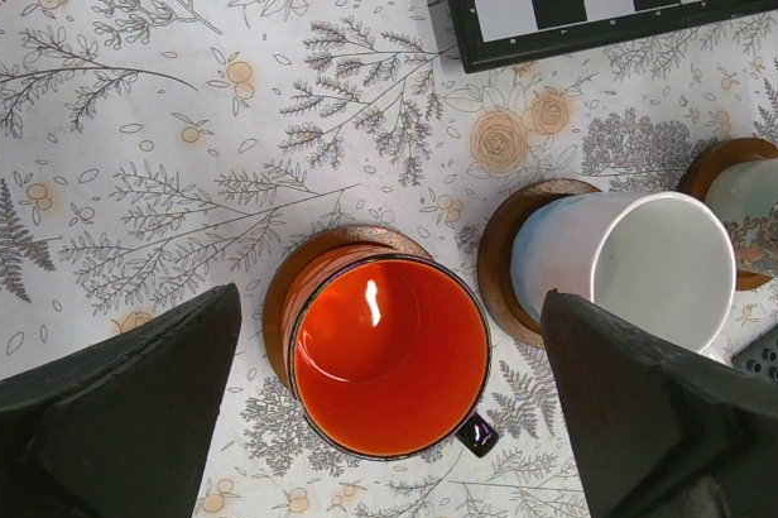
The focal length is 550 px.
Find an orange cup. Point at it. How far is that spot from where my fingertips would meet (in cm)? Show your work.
Where the fingertips would meet: at (392, 306), depth ≈ 14.9 cm
Orange cup: at (384, 321), depth ≈ 30.8 cm
Ahead = object depth - fingertip depth = 30.8 - 14.9 = 15.9 cm
Right of the fingertips ≈ -0.7 cm
Down from the fingertips ≈ 2.9 cm
Distance = √(ahead² + right² + down²) = √(15.9² + (-0.7)² + 2.9²) = 16.2 cm
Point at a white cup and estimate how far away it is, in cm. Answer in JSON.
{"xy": [627, 250], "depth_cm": 33.7}
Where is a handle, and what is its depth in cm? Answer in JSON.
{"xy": [478, 435], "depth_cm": 25.6}
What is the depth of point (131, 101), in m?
0.276
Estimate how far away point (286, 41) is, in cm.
29.6
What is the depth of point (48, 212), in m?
0.268
